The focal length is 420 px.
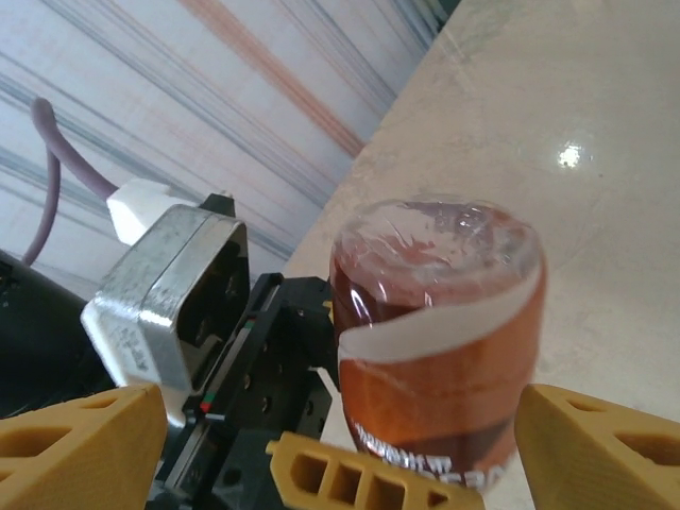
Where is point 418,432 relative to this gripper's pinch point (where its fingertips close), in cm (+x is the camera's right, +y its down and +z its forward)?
(2.1, 1.5, 1.9)

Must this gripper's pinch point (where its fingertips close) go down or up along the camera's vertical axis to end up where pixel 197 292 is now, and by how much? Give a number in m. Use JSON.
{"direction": "up", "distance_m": 0.024}

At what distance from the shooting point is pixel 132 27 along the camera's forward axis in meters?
0.506

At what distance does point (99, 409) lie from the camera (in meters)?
0.078

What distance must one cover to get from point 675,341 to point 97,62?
0.652 m

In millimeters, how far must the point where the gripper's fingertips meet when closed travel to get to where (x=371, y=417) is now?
31

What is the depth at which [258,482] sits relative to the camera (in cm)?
12.4

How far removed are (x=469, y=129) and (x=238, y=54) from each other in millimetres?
335

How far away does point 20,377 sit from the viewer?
15.6cm

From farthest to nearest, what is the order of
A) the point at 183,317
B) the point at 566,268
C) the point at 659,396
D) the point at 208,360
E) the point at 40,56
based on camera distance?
the point at 40,56
the point at 566,268
the point at 659,396
the point at 208,360
the point at 183,317

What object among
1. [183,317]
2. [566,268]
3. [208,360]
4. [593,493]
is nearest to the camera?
[593,493]

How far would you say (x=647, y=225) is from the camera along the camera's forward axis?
36.4 cm

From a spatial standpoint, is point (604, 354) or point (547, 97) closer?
point (604, 354)

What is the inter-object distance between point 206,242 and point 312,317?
2.75 inches

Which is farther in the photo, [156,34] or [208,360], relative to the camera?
[156,34]

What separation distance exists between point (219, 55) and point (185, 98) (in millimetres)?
75

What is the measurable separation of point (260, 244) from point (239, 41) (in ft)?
1.035

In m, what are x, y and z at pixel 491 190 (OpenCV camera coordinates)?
(0.179, -0.072, 0.485)

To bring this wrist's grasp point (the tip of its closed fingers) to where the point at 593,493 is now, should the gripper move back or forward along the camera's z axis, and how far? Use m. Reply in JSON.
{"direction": "back", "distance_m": 0.027}

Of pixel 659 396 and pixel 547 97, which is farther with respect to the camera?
pixel 547 97

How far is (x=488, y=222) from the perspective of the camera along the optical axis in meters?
0.112

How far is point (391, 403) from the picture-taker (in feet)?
0.368

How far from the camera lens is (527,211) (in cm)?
44.4

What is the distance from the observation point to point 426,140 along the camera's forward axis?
59.0 cm

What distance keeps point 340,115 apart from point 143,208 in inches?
24.52

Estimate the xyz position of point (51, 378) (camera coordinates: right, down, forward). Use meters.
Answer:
(-0.113, 0.050, 0.164)

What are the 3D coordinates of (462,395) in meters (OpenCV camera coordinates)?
(0.031, 0.035, 0.103)
